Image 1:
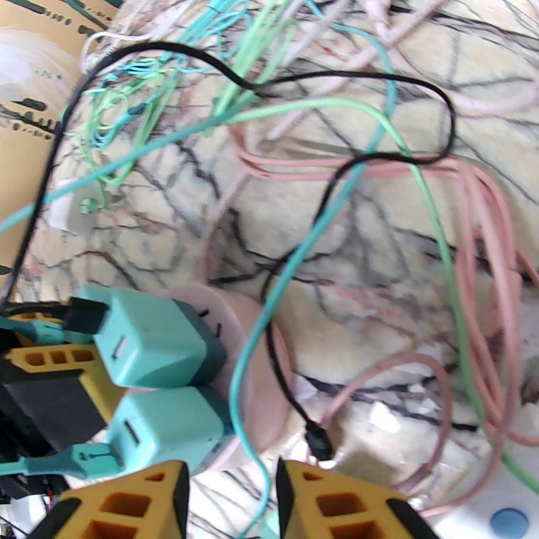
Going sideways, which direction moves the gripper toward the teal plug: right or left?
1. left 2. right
1
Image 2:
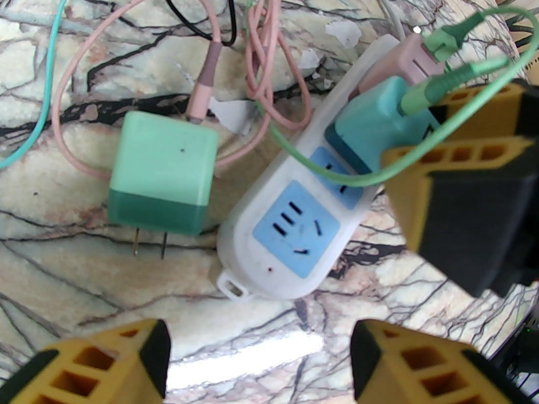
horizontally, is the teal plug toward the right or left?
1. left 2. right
2
